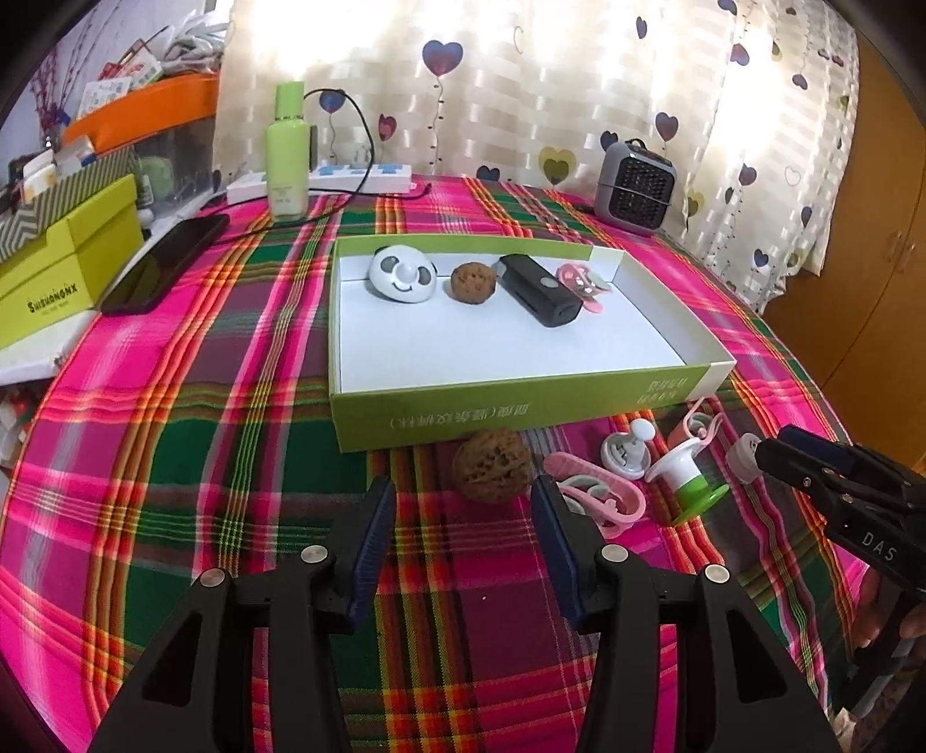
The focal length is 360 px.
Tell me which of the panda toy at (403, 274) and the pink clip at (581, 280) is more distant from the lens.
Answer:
pink clip
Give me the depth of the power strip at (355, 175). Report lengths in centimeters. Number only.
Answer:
37.2
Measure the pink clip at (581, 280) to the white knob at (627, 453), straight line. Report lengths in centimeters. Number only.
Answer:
15.5
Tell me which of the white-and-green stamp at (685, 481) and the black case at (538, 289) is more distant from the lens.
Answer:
black case
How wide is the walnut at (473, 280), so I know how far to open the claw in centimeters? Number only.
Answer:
3.0
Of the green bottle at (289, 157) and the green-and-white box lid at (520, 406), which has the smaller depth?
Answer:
green-and-white box lid
